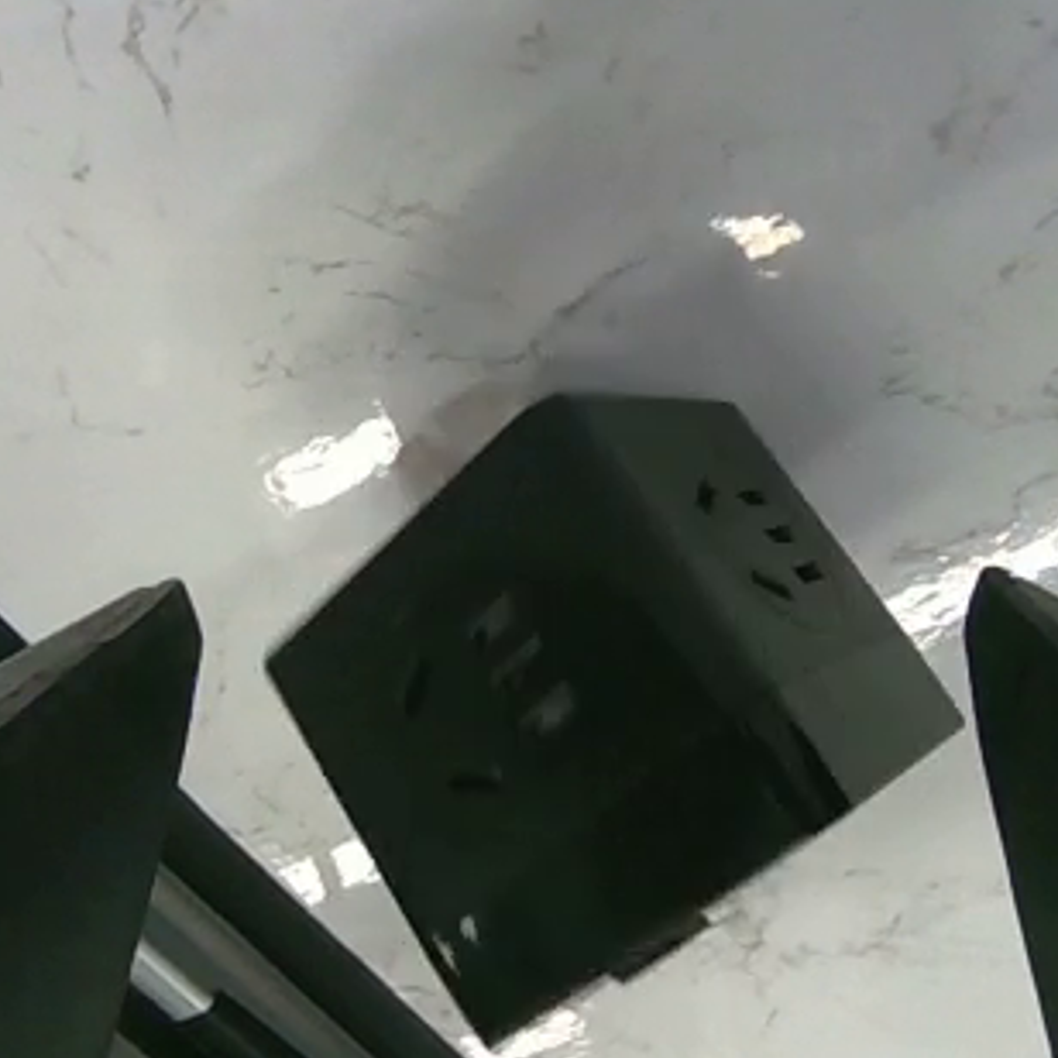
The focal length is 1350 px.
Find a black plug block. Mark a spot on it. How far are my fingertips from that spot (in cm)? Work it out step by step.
Where the fingertips would meet: pixel (574, 621), depth: about 14.9 cm
Black plug block: pixel (613, 678), depth: about 15.6 cm
Forward = object depth - fingertip depth = 15.6 - 14.9 = 0.7 cm
Right of the fingertips: about 0.4 cm
Down from the fingertips: about 0.7 cm
Total distance = sqrt(forward^2 + right^2 + down^2) = sqrt(0.7^2 + 0.4^2 + 0.7^2) = 1.1 cm
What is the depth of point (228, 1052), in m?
0.291
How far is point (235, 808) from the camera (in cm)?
25.6
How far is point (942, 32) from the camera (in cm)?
18.0
